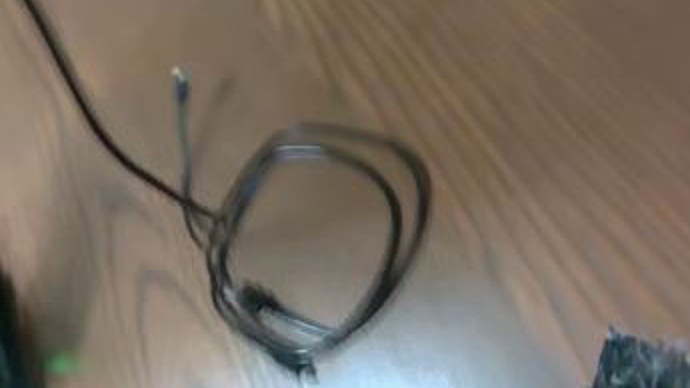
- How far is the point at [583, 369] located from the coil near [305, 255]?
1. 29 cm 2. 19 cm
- 2
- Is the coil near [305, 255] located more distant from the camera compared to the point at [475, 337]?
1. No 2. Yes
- 2
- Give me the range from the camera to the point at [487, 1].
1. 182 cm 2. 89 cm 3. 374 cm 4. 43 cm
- 4
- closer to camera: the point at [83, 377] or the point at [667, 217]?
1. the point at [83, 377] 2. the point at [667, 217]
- 2
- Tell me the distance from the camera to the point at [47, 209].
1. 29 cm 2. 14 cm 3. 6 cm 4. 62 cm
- 4
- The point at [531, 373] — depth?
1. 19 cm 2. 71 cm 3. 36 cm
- 3
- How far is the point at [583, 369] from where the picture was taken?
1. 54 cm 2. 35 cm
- 2
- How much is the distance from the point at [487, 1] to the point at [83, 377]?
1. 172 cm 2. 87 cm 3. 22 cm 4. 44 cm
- 4
